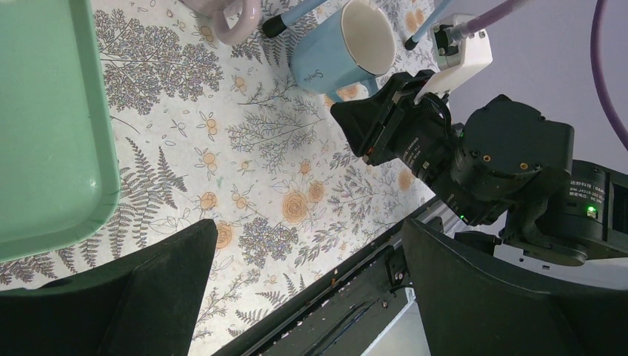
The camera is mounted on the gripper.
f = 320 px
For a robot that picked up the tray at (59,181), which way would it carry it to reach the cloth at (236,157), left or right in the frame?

right

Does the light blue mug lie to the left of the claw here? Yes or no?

no

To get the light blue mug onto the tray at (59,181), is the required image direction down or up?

down

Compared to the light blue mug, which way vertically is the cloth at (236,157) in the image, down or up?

down

